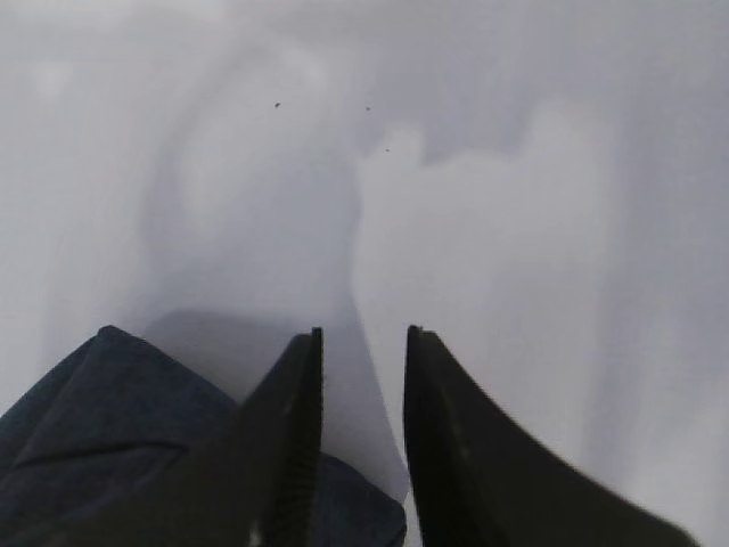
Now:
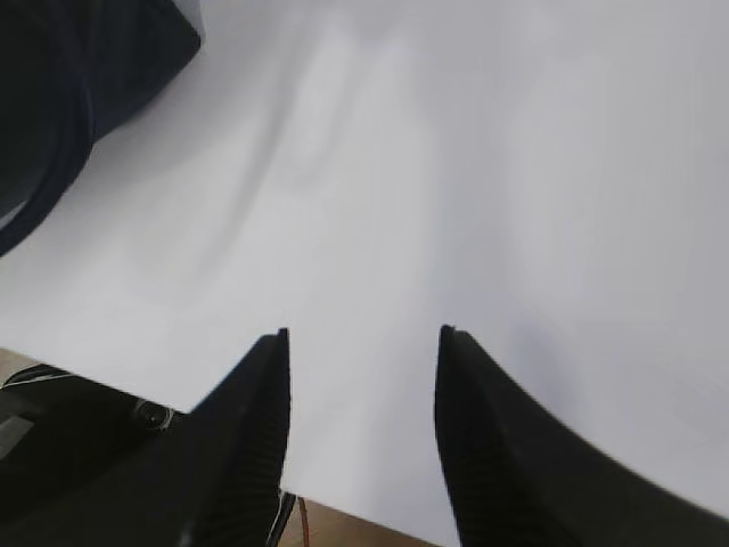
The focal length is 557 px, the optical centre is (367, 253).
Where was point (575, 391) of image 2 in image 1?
out of view
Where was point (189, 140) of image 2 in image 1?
out of view
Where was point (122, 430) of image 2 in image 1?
out of view
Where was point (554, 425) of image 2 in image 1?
on the gripper
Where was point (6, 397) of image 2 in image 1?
out of view
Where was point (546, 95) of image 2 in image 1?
out of view
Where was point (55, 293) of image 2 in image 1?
out of view
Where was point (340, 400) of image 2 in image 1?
out of view
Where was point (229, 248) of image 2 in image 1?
out of view
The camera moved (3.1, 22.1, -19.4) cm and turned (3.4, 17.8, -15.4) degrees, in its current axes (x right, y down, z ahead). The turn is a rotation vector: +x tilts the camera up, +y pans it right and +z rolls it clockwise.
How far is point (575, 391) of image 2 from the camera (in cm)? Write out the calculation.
In image 1: out of view, so can't triangulate
Estimated depth ≈ 39.3 cm
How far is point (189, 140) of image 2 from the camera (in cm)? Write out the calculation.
In image 1: out of view, so can't triangulate
Estimated depth ≈ 38.1 cm
